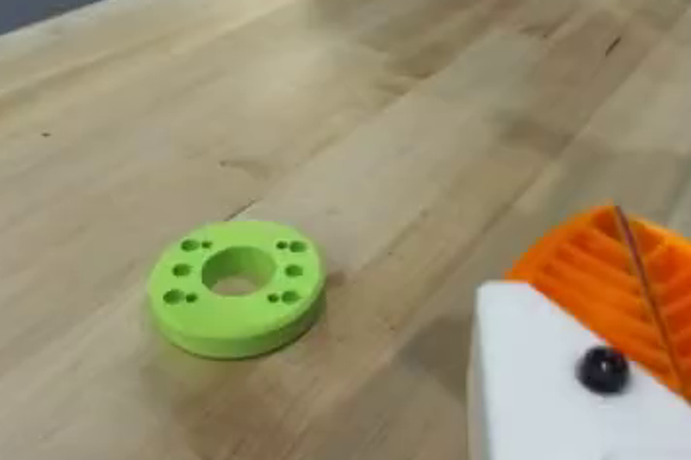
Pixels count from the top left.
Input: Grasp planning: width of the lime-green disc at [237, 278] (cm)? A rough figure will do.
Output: ~9 centimeters
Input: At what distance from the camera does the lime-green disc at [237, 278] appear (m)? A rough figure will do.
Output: ~0.39 meters
